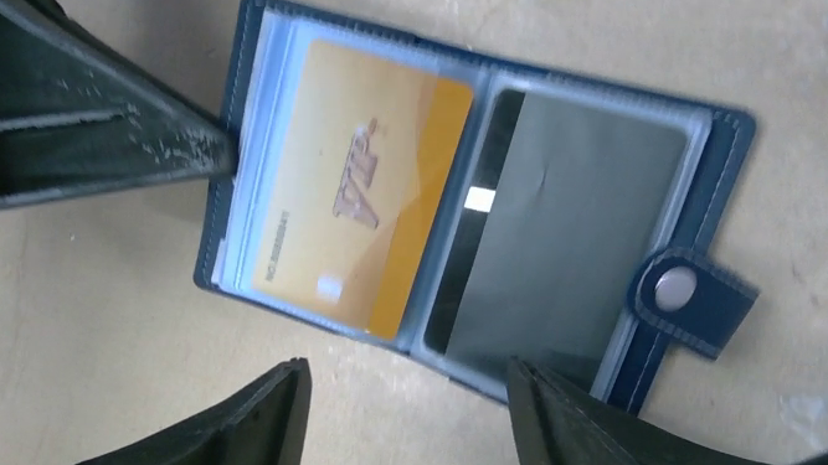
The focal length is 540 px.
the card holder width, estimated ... 10.0 cm.
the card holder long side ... 15.7 cm.
